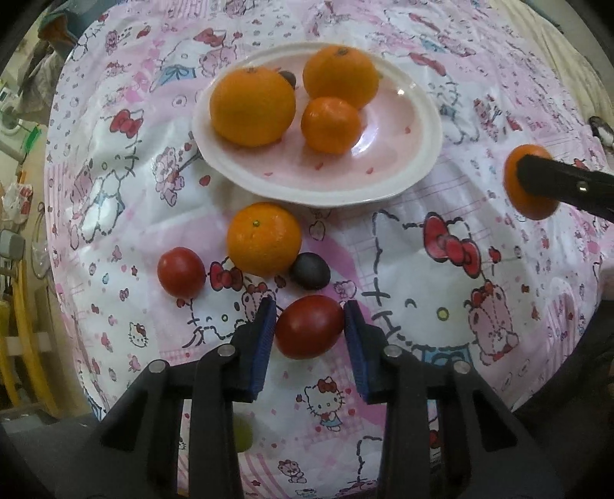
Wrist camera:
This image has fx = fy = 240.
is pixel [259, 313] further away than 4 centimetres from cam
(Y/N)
Y

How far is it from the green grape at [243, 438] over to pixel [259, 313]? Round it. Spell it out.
nine centimetres

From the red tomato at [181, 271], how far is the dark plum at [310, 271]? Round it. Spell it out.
eight centimetres

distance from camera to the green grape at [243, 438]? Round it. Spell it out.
ten centimetres

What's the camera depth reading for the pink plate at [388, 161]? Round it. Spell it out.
sixteen centimetres

